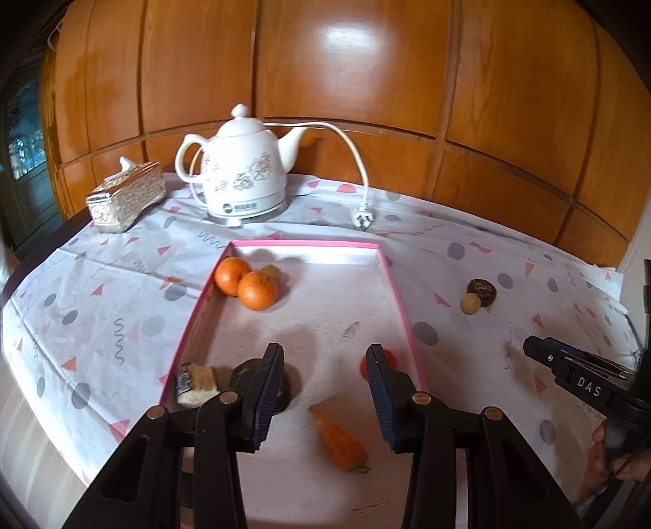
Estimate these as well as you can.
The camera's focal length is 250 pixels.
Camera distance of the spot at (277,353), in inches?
4.3 inches
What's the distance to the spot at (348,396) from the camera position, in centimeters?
18.0 centimeters
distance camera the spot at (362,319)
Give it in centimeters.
24.2 centimeters
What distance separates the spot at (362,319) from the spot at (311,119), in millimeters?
405 millimeters
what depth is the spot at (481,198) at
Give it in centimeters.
42.9 centimeters
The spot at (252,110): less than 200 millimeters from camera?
No
